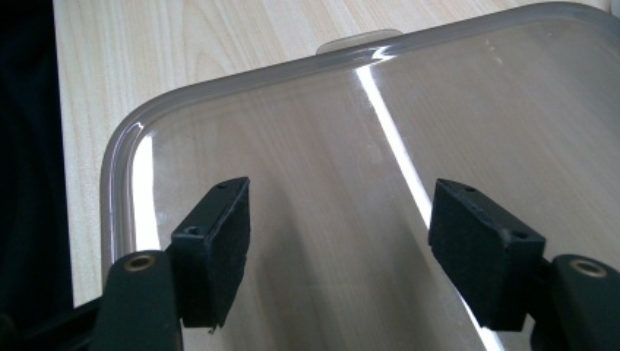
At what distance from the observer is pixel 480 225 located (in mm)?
72

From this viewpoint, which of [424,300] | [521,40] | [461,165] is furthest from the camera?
[521,40]

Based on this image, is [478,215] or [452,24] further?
[452,24]

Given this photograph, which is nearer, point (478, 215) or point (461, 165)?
point (478, 215)

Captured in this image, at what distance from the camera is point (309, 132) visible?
0.456 feet

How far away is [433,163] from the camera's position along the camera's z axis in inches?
5.14

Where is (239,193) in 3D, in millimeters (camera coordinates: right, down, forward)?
(-18, 5, 83)

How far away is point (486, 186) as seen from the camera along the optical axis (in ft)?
0.411

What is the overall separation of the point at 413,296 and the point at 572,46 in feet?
0.472

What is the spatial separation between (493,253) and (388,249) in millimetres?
51

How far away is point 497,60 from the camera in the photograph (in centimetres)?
15.0

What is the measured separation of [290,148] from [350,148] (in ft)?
0.084

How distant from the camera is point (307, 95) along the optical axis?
0.483 feet

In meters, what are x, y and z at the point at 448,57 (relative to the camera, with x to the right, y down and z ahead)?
(0.067, -0.057, 0.152)

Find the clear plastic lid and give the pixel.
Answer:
(410,132)

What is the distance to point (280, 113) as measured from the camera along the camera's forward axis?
0.144 metres

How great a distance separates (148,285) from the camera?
0.054 meters
